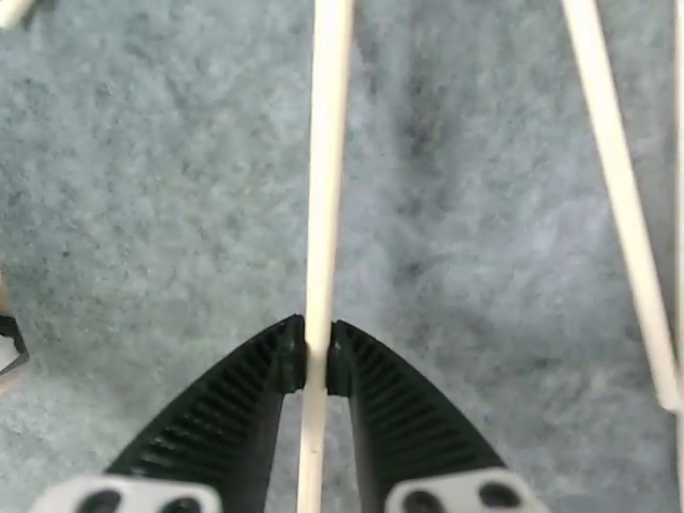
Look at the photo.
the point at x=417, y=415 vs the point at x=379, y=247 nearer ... the point at x=417, y=415
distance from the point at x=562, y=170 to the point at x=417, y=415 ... 0.079 metres
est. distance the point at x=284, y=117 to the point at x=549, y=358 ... 0.116 metres
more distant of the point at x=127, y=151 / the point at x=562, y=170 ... the point at x=127, y=151
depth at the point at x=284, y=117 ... 0.139 metres
